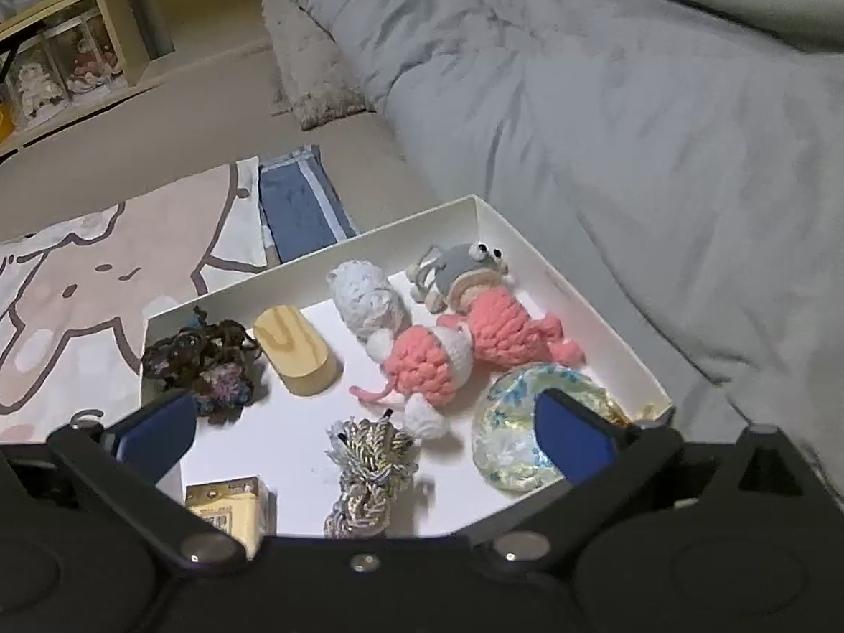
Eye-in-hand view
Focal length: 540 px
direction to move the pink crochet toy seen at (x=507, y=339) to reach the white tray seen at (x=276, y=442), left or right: left
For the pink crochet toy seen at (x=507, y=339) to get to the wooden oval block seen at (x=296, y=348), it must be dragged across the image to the left.
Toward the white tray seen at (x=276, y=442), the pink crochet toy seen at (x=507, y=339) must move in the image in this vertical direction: down.
